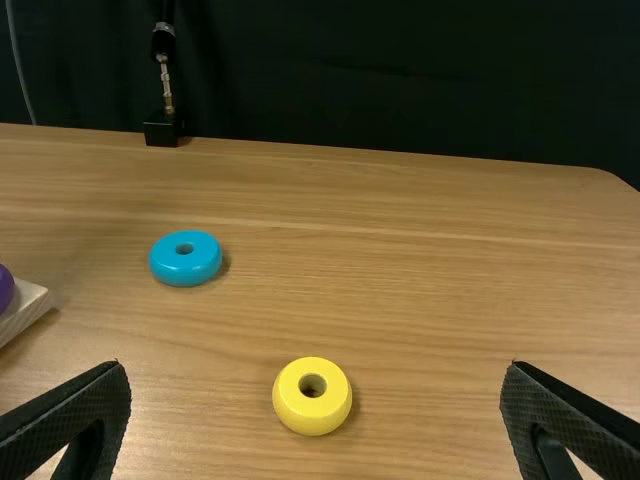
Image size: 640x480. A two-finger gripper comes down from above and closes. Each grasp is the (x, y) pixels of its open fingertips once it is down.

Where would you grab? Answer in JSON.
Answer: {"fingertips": [[256, 395], [366, 410]]}

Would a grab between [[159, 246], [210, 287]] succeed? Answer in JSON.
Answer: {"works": true}

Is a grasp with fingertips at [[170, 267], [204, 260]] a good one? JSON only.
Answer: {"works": false, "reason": "too_narrow"}

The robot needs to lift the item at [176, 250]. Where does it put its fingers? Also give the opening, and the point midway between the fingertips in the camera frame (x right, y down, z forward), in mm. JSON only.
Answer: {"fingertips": [[137, 271], [233, 256]], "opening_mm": 83, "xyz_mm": [-113, 20, 347]}

